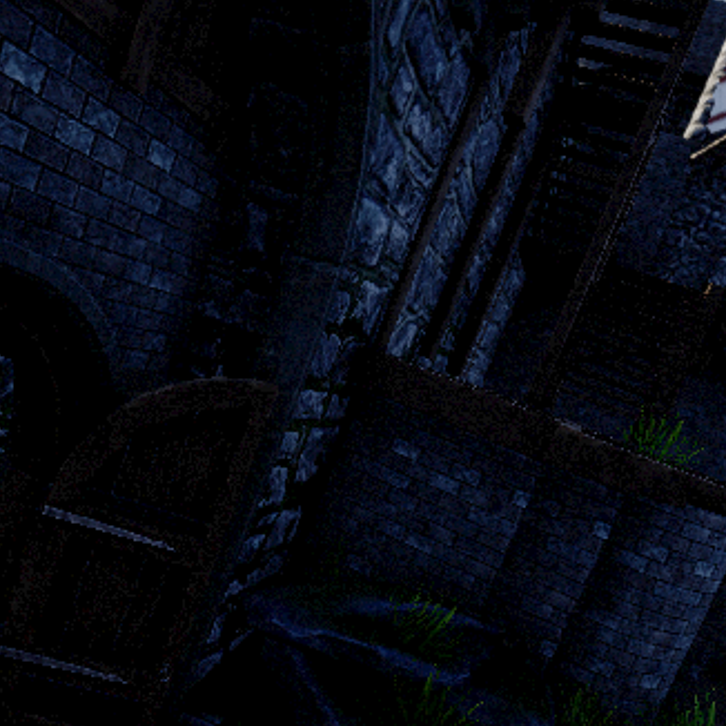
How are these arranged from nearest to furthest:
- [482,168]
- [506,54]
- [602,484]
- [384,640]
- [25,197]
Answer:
[25,197] < [384,640] < [602,484] < [506,54] < [482,168]

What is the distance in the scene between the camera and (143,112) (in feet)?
16.5

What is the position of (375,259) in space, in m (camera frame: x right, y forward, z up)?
(0.11, 7.41, 1.02)

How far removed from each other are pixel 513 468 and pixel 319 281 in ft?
11.1

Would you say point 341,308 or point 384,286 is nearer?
point 341,308

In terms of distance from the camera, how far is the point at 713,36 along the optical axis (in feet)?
70.9

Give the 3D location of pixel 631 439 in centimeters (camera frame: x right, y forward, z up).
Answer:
(438, 1172, -130)

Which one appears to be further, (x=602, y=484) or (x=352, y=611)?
(x=602, y=484)

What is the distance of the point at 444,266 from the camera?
392 inches

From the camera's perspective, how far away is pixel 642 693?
827 centimetres

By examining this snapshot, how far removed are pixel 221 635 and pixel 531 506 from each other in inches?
147

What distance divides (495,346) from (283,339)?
1206 cm

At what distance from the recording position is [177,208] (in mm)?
5717

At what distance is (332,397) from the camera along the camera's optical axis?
7762mm

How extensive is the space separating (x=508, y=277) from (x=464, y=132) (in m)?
7.23

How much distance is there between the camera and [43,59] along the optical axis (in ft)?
13.6

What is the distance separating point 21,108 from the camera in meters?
4.11

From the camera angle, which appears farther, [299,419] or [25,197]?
[299,419]

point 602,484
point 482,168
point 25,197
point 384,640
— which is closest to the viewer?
point 25,197

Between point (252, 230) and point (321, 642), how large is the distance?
3870 millimetres

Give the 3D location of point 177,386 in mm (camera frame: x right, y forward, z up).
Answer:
(-1394, 5292, -192)

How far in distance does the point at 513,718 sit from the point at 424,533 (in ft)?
7.17

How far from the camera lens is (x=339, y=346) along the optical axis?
24.2 feet
